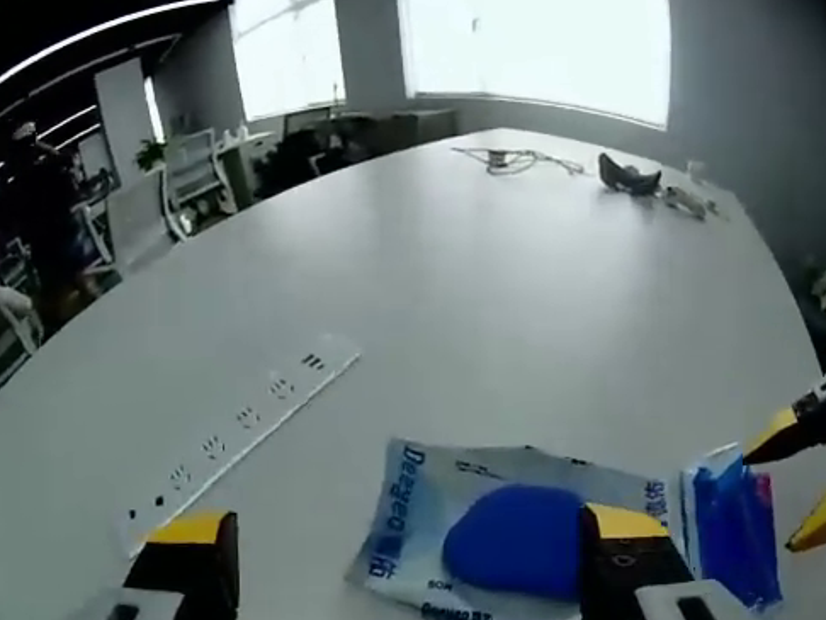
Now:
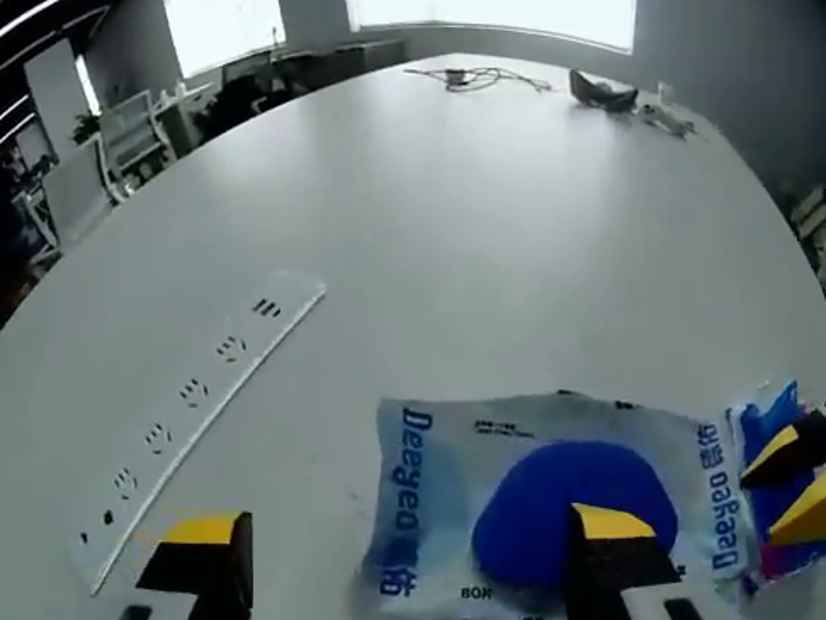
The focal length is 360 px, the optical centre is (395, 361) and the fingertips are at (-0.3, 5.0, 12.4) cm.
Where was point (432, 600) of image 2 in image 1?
[408, 585]
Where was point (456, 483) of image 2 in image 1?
[436, 503]
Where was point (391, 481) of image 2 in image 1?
[388, 495]
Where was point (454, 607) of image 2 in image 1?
[423, 593]
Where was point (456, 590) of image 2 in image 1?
[425, 580]
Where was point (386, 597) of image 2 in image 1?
[373, 577]
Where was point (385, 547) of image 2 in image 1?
[377, 540]
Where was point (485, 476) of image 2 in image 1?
[459, 501]
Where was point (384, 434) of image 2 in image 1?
[389, 461]
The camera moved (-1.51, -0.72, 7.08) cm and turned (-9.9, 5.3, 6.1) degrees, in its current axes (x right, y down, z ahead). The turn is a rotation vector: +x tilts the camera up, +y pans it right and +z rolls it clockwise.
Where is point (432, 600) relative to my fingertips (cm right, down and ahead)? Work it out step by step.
Same point in image 1: (408, 585)
Lens distortion: large, but it has little effect on this depth
With the camera's turn undone = (408, 585) rotated by (9.9, -5.3, -6.1) degrees = (394, 505)
Parallax in y = 505 − 600 = -95 px
Pixels from centre = 505 − 361 = 144 px
Depth = (focal length × move down − pixels from centre × move ahead) / parallax = (360 × (-0.72) − 144 × 7.08) / (-95) = (-259.2 − 1019.52) / (-95) = -1278.72 / (-95) = 13.5 cm
Right of the camera ≈ 1.7 cm
Down from the camera ≈ 10.7 cm
From the fingertips = (right, down, depth) − fingertips = (1.7, 10.7, 13.5) − (-0.3, 5.0, 12.4) = (2.0, 5.7, 1.1) cm
Would closing now pinch that exact spot? no
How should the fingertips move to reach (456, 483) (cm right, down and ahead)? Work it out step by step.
Same point in image 1: (436, 503)
Lens distortion: too large to triangulate
Depth by eye ≈ 16.1 cm
Right of the camera ≈ 2.9 cm
Down from the camera ≈ 5.8 cm
From the fingertips = (right, down, depth) − fingertips = (2.9, 5.8, 16.1) − (-0.3, 5.0, 12.4) = (3.2, 0.8, 3.7) cm
Would closing now pinch that exact spot? no
